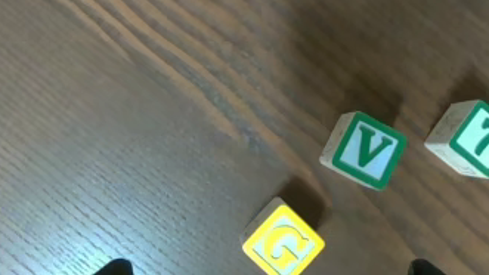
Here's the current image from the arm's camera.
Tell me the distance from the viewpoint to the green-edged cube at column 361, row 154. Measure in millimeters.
237

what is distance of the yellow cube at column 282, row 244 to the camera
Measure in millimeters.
232

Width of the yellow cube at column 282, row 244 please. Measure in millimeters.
33

